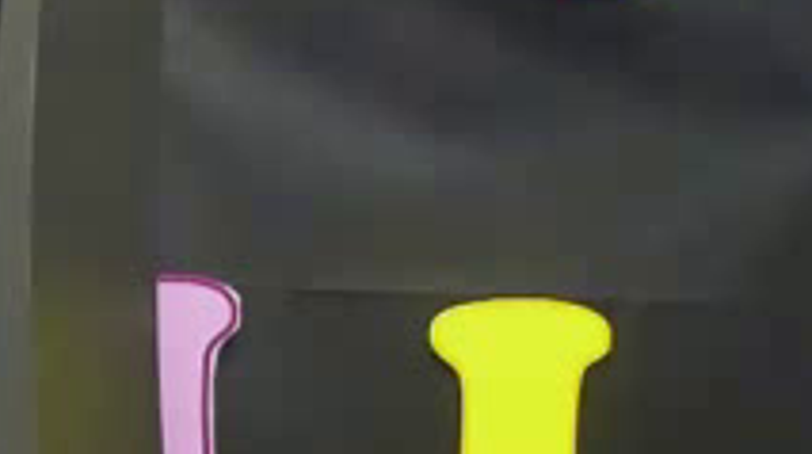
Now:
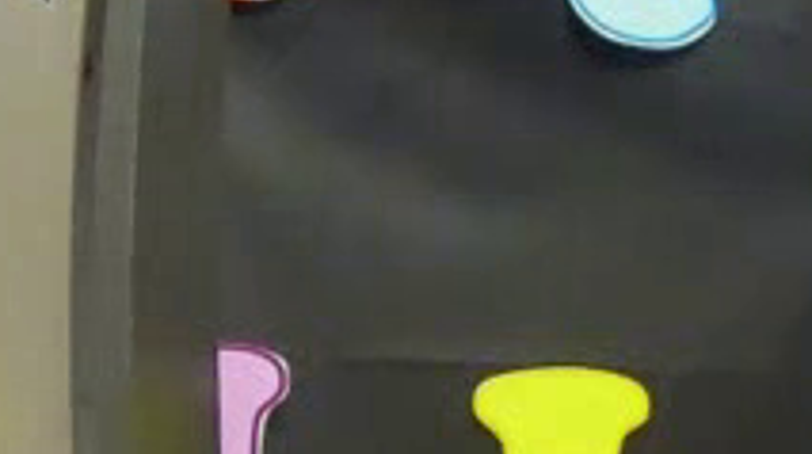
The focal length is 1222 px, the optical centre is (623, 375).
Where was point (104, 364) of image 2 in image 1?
[4, 293]
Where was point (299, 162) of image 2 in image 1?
[247, 90]
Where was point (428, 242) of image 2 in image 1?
[383, 171]
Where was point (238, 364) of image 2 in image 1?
[182, 296]
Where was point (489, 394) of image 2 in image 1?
[446, 326]
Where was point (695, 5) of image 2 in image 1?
out of view
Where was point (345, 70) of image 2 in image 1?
out of view
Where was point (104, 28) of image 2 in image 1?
out of view
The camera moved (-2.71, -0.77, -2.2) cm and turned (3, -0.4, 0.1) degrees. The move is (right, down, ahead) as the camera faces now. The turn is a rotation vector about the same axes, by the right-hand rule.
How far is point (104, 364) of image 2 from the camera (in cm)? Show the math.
Match in image 1: (4, 293)
Lens distortion: too large to triangulate
Depth ~ 41.4 cm
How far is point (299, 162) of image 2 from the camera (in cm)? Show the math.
Match in image 1: (247, 90)
Lens distortion: too large to triangulate
Depth ~ 103.3 cm
